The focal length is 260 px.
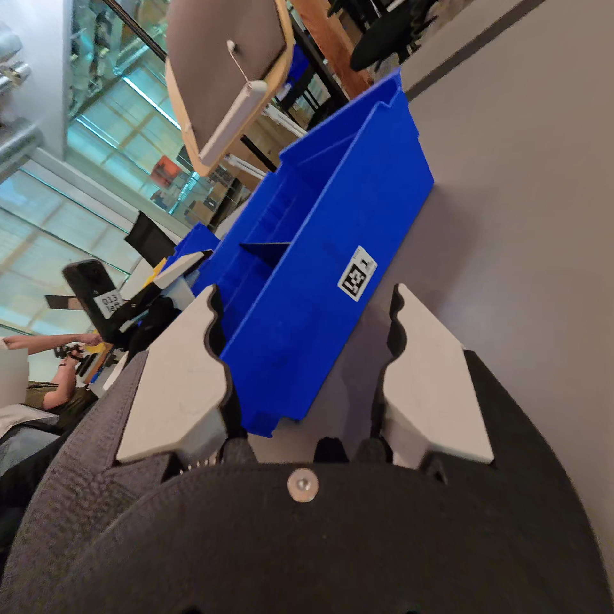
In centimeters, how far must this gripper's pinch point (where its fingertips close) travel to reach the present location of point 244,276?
22.2

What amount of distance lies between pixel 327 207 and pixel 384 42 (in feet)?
6.182

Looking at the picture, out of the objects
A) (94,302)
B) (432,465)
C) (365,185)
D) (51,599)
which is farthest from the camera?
(94,302)

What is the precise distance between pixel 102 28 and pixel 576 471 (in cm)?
635.3

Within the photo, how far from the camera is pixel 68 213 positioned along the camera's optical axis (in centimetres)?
438.4

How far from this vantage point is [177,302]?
32.3cm

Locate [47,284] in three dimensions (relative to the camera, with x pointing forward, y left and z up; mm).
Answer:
(4063, 4098, 356)

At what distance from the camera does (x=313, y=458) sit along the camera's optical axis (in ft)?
0.664

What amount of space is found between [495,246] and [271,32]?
398mm

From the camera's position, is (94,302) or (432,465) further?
(94,302)

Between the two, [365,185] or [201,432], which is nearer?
[201,432]

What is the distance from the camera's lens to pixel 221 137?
1.461 feet

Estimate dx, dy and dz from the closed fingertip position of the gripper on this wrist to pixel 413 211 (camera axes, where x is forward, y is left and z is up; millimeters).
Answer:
(94, -101, 77)

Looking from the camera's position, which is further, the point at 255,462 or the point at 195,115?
the point at 195,115

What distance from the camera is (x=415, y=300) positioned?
114 mm

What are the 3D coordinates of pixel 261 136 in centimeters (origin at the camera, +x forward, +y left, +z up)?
(341.1, 60.3, 225.5)

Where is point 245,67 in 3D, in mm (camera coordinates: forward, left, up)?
(382, 91, 355)

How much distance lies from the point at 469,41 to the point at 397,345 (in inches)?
19.39

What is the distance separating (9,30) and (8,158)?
1.593 metres

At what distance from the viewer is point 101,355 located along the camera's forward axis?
5.556ft

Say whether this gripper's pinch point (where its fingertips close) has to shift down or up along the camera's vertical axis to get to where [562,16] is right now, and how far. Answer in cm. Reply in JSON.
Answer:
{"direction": "up", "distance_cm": 26.9}

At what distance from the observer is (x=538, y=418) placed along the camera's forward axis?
125 millimetres

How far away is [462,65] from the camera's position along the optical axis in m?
0.339

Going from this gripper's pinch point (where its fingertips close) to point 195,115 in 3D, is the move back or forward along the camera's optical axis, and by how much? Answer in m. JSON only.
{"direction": "forward", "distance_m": 0.354}

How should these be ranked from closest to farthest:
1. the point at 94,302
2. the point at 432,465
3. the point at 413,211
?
the point at 432,465 < the point at 413,211 < the point at 94,302

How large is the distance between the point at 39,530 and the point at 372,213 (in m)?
0.230

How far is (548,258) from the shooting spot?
0.156m
